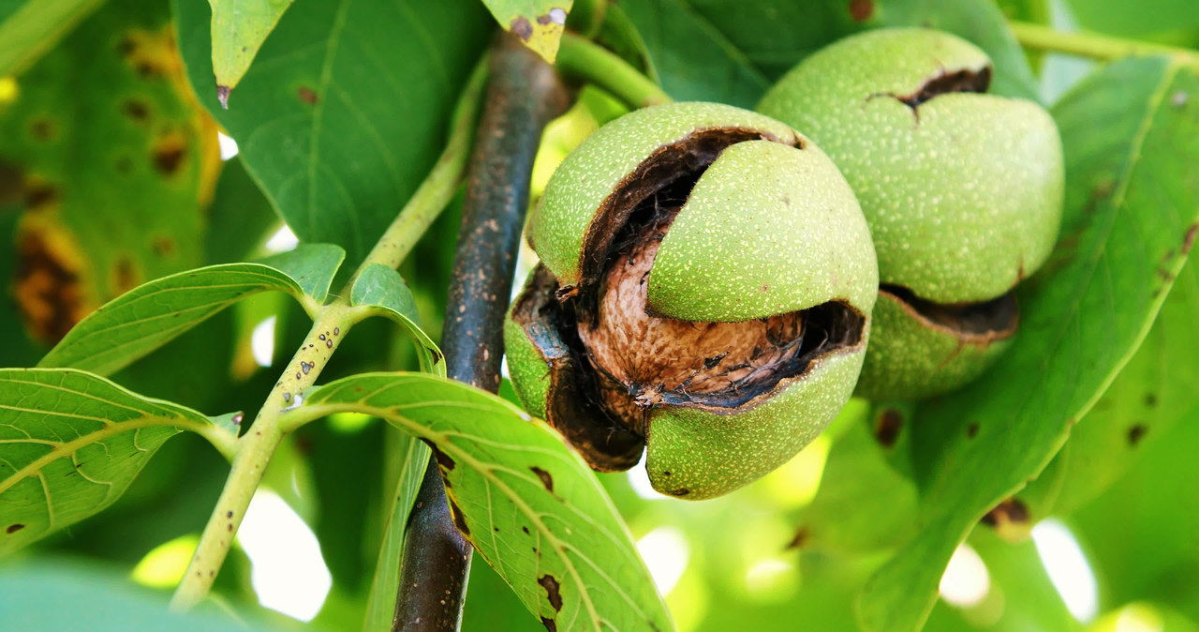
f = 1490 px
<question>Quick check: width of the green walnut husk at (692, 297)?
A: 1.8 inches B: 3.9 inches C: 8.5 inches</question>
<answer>A</answer>
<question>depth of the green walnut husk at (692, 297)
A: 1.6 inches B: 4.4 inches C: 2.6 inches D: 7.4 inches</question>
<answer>D</answer>
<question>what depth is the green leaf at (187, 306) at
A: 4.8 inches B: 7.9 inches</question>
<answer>B</answer>
